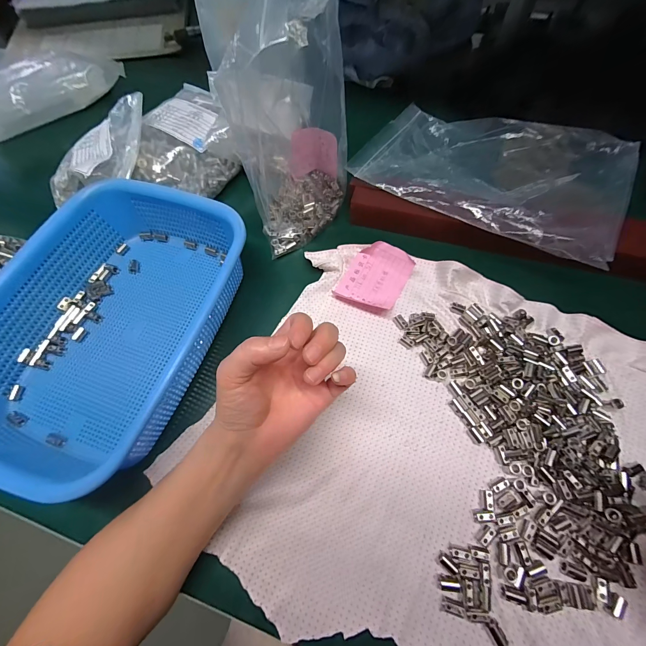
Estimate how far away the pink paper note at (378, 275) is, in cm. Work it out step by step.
Edge pixels: (391, 245), (359, 306)
Actual size ≈ 7.7 cm
Apparent size = √((391 − 359)² + (306 − 245)²) = 69 px
Focal length ≈ 310 px
Distance = focal length × actual size ÷ apparent size = 310 × 7.7 ÷ 69 = 34.6 cm
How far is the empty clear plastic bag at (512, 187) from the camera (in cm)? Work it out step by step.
Edge pixels: (372, 138), (626, 213)
Actual size ≈ 32.0 cm
Apparent size = √((626 − 372)² + (213 − 138)²) = 265 px
Distance = focal length × actual size ÷ apparent size = 310 × 32.0 ÷ 265 = 37.4 cm
